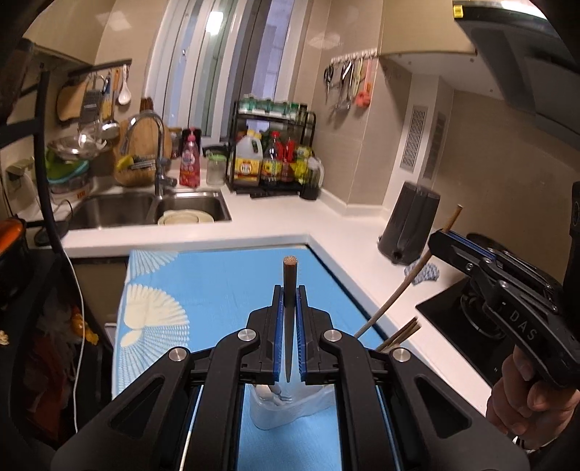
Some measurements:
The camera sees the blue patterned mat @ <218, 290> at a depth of 48.7 cm.
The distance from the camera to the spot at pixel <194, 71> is 83.8 cm.
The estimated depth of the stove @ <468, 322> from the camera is 41.6 cm.
